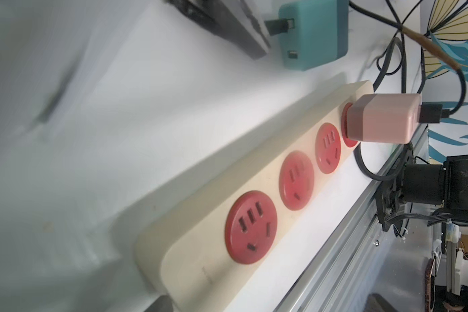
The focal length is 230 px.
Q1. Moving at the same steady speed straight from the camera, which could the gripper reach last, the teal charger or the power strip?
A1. the teal charger

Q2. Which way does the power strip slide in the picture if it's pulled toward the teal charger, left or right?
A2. right

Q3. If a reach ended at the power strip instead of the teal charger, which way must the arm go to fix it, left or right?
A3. right

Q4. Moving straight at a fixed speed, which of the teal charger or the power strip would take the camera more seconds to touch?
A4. the teal charger

